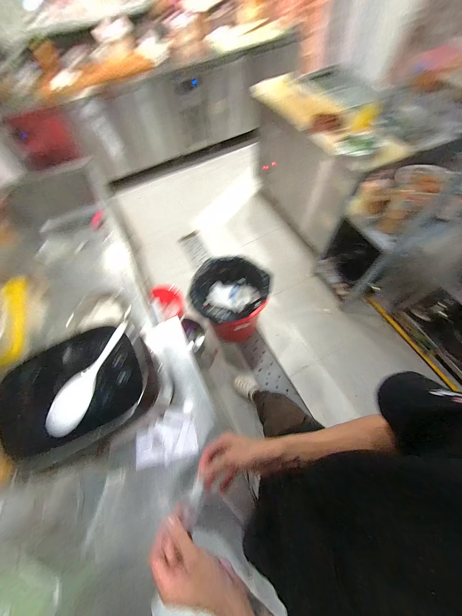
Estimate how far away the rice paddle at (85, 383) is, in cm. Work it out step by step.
Opposite edges: (121, 322), (57, 437)
True span ≈ 29.2 cm
Span in the image = √((121 - 57)² + (437 - 322)²) = 132 px
Focal length ≈ 220 px
Depth = focal length × true span / span in the image = 220 × 29.2 / 132 = 48.7 cm
